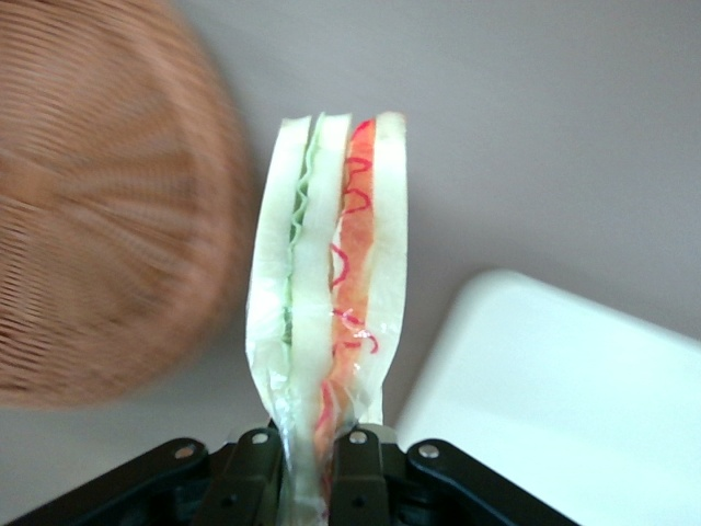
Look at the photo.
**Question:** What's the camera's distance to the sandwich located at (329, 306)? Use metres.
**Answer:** The camera is 0.121 metres from the sandwich located at (329, 306).

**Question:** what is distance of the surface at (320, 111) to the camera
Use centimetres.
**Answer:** The depth is 27.7 centimetres.

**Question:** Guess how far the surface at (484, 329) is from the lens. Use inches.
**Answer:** That's 12.7 inches.

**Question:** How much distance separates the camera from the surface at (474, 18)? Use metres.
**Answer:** Approximately 0.262 metres.

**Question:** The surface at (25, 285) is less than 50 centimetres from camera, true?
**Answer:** Yep.

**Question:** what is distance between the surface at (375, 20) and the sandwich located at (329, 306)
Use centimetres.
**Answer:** Estimated: 21.8 centimetres.

